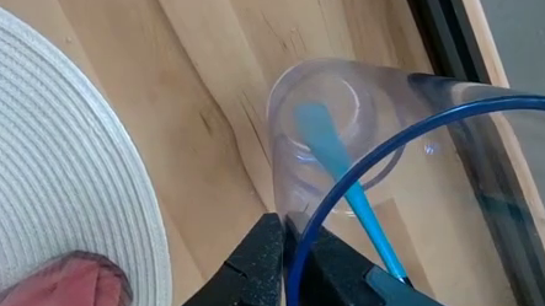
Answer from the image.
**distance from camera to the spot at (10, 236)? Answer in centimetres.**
Around 22.9 cm.

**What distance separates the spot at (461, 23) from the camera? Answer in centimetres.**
Around 24.0 cm.

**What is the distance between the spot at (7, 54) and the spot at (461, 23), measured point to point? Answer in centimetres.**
Around 25.7 cm.

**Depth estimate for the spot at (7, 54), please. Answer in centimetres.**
Around 22.0 cm.

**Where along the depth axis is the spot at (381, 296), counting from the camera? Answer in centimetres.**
Around 6.5 cm.

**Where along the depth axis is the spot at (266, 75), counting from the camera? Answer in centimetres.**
Around 24.1 cm.

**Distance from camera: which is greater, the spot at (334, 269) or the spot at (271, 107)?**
The spot at (271, 107).

